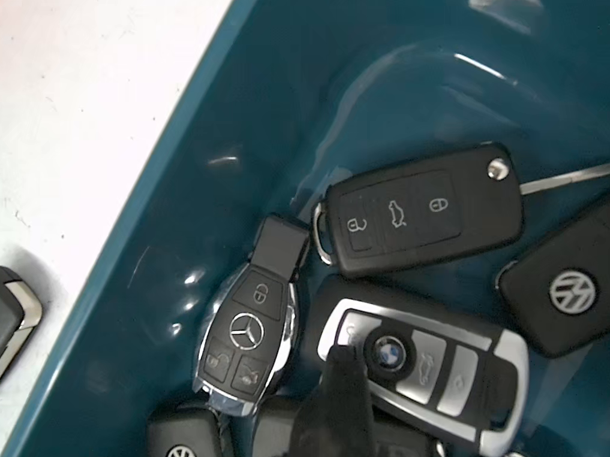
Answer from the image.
Query: Which of these is closer to the viewer: the silver-faced key fob at (433, 377) or point (31, 245)?
Result: The silver-faced key fob at (433, 377)
Query: Which of these is closer to the viewer: point (609, 291) or point (223, 281)?
Result: Point (609, 291)
Query: Which of these is closer to the viewer: point (206, 441) or point (505, 192)?
Result: Point (505, 192)
Query: How much distance separates the camera from point (364, 302), in cm?
Result: Roughly 13.3 cm
Query: Estimate how far from the lens point (59, 412) is. (in cm)
Result: Roughly 12.0 cm
Query: What is the distance between point (505, 192) and the silver-faced key fob at (433, 377), measured point to point, in cm?
Result: Roughly 6.0 cm
